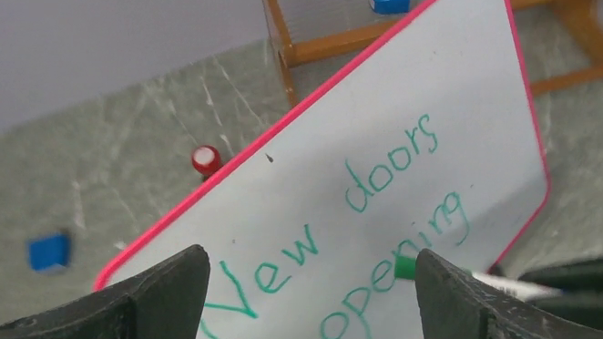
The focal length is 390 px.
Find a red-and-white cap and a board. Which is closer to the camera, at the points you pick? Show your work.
Red-and-white cap: pixel (206, 159), depth ≈ 48.2 cm
Board: pixel (452, 97), depth ≈ 35.3 cm
Depths: 35.3 < 48.2
Closer: board
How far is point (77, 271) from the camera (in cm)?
50.8
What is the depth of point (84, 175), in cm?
56.9
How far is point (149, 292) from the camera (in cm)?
10.0
